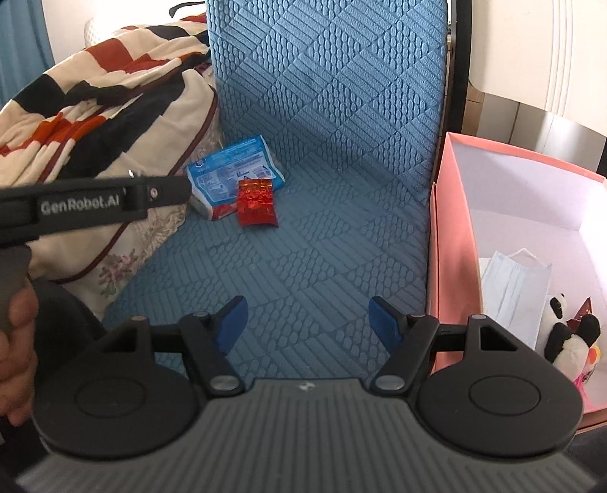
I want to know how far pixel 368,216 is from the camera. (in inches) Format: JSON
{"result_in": 15.6}
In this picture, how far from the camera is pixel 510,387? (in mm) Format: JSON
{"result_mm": 45}
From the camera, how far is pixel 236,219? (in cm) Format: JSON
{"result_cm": 41.3}
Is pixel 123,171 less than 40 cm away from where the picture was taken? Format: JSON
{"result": true}
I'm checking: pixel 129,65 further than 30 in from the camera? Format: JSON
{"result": false}
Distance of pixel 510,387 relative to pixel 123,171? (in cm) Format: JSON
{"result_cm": 40.5}
